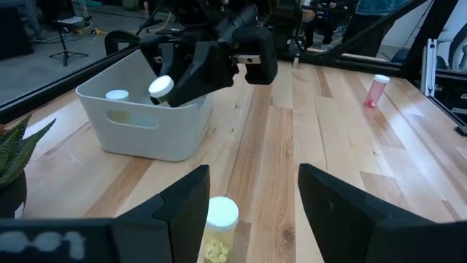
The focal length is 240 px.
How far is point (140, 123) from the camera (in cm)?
27.5
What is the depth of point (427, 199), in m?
0.29
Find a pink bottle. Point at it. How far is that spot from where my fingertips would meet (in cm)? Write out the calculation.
Where the fingertips would meet: pixel (257, 175), depth ≈ 11.0 cm
Pink bottle: pixel (376, 89), depth ≈ 47.3 cm
Forward = object depth − fingertip depth = 47.3 − 11.0 = 36.3 cm
Right of the fingertips ≈ 27.6 cm
Down from the fingertips ≈ -10.9 cm
Distance = √(forward² + right² + down²) = √(36.3² + 27.6² + (-10.9)²) = 46.9 cm
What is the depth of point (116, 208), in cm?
24.2
